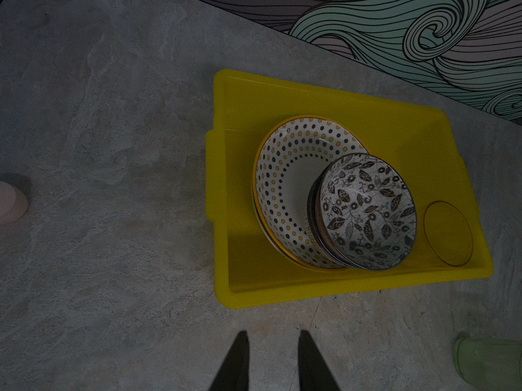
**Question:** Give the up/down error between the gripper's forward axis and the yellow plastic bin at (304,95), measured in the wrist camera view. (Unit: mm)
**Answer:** 74 mm up

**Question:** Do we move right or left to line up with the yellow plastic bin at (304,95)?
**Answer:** Right

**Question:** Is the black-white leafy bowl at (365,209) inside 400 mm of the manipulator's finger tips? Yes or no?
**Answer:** Yes

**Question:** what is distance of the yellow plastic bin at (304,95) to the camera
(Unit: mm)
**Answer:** 301 mm

